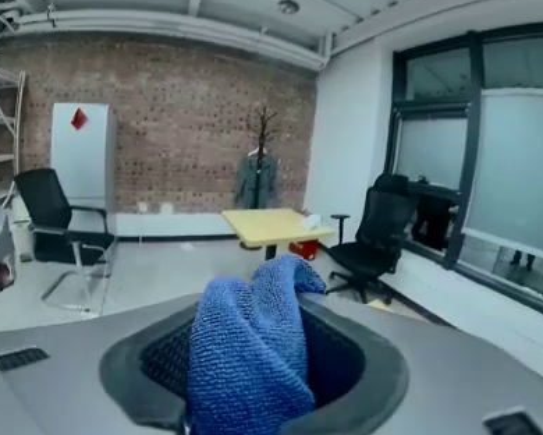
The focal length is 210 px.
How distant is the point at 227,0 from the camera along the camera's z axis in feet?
5.305

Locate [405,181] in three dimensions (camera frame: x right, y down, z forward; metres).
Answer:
(1.213, -0.292, 1.724)

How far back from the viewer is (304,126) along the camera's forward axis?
9.681 feet

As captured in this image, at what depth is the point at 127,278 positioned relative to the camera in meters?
1.780

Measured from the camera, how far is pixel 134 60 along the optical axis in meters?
1.760

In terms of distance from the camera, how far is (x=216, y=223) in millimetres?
2869

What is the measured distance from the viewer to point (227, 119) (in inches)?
97.66

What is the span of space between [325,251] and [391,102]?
211.7 centimetres

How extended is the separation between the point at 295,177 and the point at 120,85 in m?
2.678

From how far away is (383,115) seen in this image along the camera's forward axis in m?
2.097

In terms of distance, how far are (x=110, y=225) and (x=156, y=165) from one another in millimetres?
894

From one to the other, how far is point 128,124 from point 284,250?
2541 millimetres

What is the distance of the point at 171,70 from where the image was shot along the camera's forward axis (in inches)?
78.41

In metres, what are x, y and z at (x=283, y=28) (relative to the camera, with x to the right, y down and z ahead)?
(0.209, -2.516, 2.185)

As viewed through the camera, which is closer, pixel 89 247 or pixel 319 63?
pixel 89 247

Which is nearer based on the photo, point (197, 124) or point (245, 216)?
point (245, 216)

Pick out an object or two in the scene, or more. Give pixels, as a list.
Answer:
- cloth (245, 381)

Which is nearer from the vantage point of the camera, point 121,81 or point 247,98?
point 121,81
